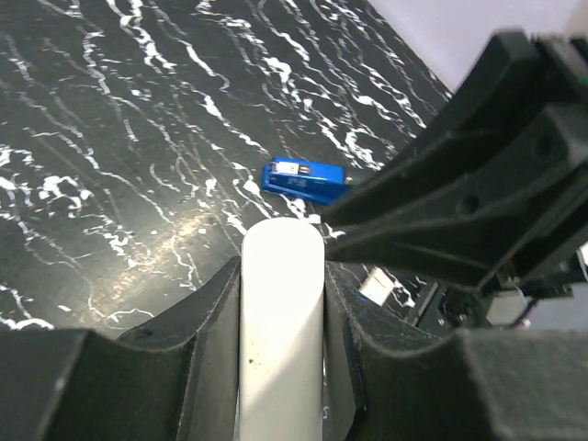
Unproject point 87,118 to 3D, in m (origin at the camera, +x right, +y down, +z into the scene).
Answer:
(-0.207, -0.109, 0.370)

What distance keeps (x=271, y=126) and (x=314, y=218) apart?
13.0 centimetres

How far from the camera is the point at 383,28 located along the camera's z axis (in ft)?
2.012

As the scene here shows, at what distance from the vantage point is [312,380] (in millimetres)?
114

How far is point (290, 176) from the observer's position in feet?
1.343

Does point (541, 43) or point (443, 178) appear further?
point (443, 178)

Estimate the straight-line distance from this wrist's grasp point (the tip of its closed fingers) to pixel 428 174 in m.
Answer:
0.088

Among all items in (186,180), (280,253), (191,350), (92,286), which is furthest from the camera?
(186,180)

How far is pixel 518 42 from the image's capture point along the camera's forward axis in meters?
0.134

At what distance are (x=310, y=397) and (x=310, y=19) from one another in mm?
569

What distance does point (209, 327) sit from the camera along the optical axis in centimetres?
7.9

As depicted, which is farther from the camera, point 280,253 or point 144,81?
point 144,81

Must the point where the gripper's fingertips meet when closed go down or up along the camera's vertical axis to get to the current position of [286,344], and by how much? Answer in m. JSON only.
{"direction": "down", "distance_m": 0.020}

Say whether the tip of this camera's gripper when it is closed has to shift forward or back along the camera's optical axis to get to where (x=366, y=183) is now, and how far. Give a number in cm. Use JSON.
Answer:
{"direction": "forward", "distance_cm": 3.9}

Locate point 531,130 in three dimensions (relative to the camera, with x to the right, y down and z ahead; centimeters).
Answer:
(8.2, -3.1, 11.9)

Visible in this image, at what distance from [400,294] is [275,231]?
38.7 centimetres

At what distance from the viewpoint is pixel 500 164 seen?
0.427ft

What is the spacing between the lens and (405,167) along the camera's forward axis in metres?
0.174

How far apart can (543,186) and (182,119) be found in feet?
1.233

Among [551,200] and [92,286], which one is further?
[92,286]

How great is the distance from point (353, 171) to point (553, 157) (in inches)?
13.11

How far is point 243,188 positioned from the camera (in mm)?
419

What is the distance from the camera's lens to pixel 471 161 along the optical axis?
17.2cm

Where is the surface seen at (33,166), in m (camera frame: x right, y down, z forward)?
(-0.240, -0.054, 0.337)

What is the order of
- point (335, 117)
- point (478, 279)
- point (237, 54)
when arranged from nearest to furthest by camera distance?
point (478, 279) → point (237, 54) → point (335, 117)

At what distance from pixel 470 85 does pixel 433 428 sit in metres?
0.148

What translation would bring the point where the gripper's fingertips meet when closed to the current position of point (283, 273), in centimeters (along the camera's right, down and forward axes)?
(0.1, -0.2, -3.4)
